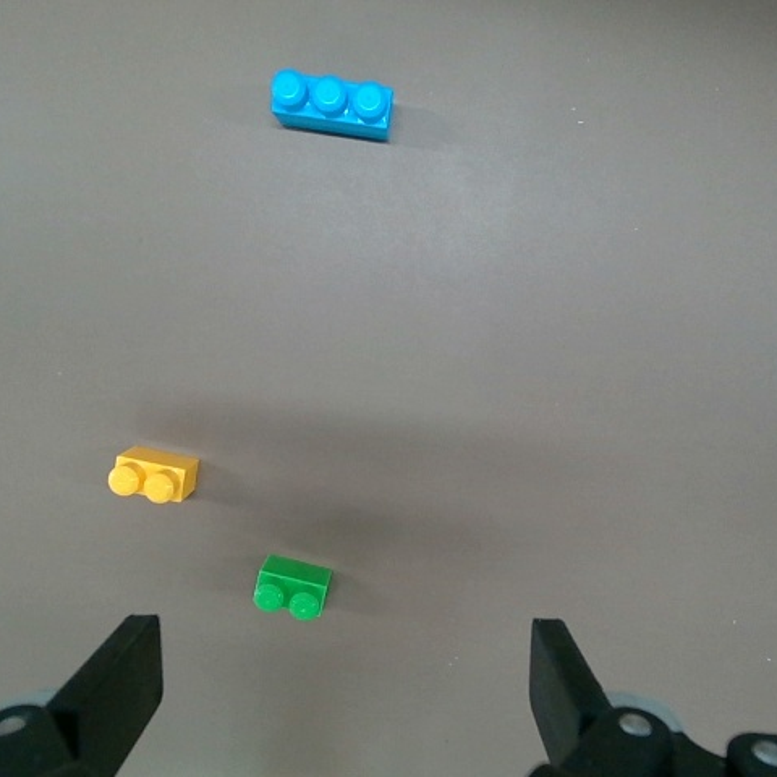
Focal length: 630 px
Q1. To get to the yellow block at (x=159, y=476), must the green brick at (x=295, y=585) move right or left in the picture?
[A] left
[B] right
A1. [A]

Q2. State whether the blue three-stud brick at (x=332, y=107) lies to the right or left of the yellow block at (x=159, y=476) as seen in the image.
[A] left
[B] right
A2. [B]

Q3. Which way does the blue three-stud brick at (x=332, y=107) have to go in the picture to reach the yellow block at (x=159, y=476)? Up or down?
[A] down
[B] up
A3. [A]

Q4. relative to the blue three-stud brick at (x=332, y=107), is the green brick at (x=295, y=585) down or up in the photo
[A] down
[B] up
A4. [A]

